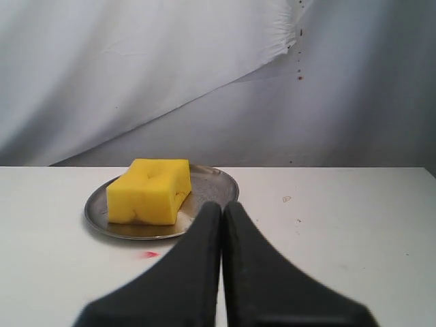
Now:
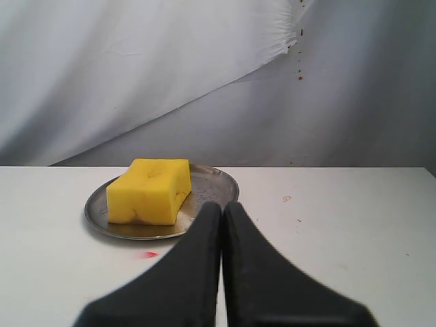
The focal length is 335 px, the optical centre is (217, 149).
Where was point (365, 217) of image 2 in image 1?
[365, 217]
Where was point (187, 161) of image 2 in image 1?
[186, 161]
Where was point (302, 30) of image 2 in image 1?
[301, 30]
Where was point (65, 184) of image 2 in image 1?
[65, 185]
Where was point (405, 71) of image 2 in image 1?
[404, 71]
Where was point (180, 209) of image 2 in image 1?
[179, 209]
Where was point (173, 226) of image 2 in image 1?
[173, 226]
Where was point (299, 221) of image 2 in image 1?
[299, 221]
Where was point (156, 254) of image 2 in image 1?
[156, 254]
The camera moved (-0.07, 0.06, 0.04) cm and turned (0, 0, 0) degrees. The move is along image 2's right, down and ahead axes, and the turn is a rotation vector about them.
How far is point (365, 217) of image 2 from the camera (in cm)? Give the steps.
Match in image 1: (365, 217)
Lens distortion: small
With the camera's turn undone = (365, 217) rotated by (0, 0, 0) degrees = (365, 217)
Disparity in x = 365 - 365 = 0 px, too small to triangulate
Depth ≈ 54.3 cm
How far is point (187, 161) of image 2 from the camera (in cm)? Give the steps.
Match in image 1: (186, 161)
Lens distortion: small
With the camera's turn undone = (186, 161) rotated by (0, 0, 0) degrees = (186, 161)
Disparity in x = 186 - 187 = -1 px, too small to triangulate
Depth ≈ 61.3 cm
